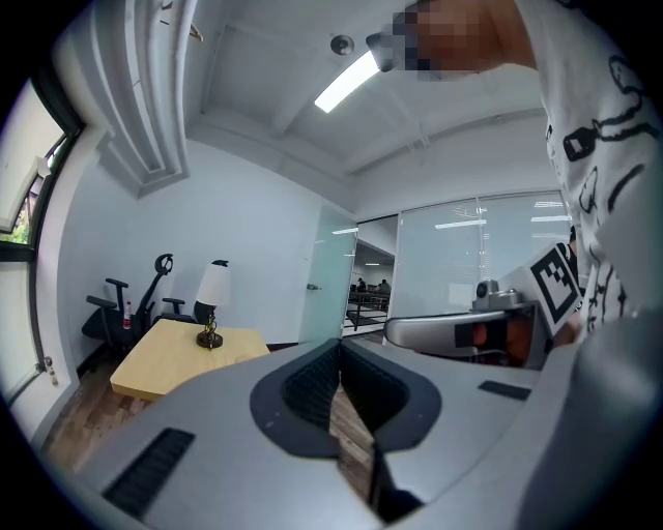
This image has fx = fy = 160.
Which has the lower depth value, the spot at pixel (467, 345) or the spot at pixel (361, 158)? The spot at pixel (467, 345)
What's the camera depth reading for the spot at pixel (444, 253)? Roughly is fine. About 1.6m
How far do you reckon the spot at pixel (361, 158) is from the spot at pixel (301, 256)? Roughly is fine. About 2.0m
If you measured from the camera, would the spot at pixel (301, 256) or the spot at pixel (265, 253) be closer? The spot at pixel (265, 253)
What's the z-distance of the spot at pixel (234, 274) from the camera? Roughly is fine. About 1.7m
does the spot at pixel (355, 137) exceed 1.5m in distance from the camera Yep
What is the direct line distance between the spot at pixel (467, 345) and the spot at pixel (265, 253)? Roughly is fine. About 2.1m
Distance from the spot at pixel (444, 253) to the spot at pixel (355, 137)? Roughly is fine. About 2.2m
